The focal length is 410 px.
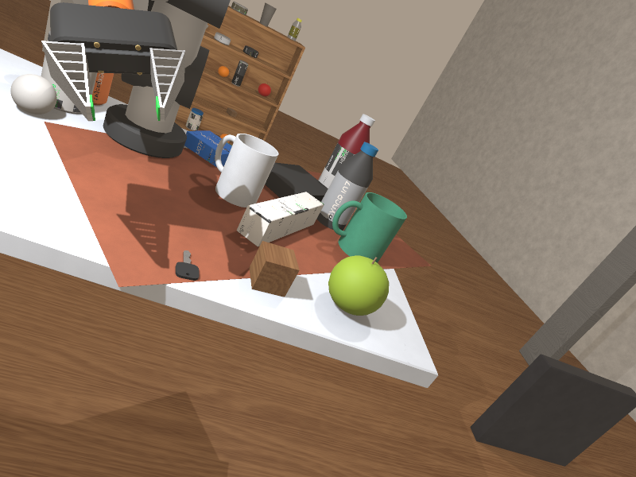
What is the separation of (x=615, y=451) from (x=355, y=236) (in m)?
2.188

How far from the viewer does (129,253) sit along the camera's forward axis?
46.2 centimetres

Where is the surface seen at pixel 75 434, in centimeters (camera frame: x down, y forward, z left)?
(46.0, 97.3, 56.8)

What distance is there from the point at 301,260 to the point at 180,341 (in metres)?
0.887

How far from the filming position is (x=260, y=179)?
672mm

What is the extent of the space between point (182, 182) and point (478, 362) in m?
1.958

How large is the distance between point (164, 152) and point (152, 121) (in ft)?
0.170

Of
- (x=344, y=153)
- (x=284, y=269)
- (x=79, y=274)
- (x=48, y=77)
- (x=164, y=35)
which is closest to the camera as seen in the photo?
(x=164, y=35)

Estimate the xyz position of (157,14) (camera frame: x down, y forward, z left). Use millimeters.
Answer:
(-222, 412, 160)

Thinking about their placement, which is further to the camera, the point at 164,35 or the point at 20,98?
the point at 20,98

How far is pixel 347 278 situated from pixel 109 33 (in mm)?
363

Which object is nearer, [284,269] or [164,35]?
[164,35]

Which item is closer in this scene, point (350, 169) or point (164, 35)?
point (164, 35)

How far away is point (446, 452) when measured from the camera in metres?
1.488

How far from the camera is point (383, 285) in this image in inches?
21.16

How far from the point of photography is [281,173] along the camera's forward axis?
812mm

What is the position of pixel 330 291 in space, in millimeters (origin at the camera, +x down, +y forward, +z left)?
(71, 555, -16)

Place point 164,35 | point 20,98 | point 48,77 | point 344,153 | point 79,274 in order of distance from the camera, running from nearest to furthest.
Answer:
point 164,35
point 79,274
point 20,98
point 48,77
point 344,153

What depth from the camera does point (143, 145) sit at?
0.670 metres

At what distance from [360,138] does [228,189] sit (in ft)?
1.097

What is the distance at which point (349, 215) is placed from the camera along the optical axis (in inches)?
30.74

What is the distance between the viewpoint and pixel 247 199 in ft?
2.245

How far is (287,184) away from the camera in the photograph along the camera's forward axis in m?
0.780
